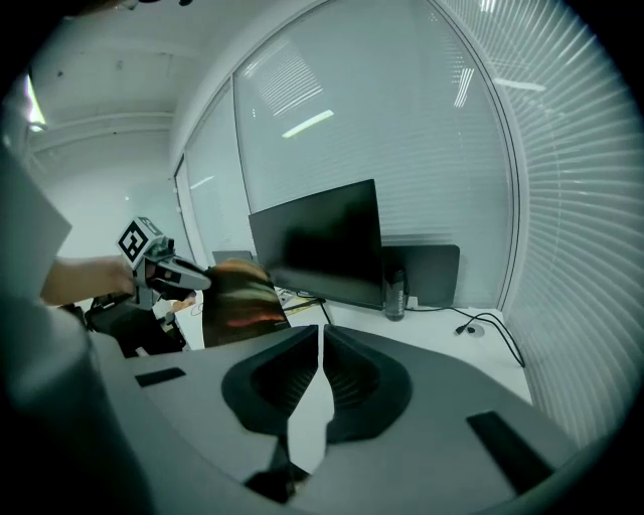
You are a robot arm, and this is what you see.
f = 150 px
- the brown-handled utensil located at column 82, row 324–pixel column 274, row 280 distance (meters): not in the image
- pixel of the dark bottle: column 393, row 291
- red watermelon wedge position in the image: no red watermelon wedge in this image
